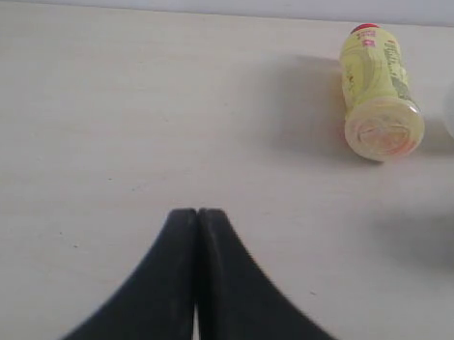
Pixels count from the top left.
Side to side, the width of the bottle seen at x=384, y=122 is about 2 in.
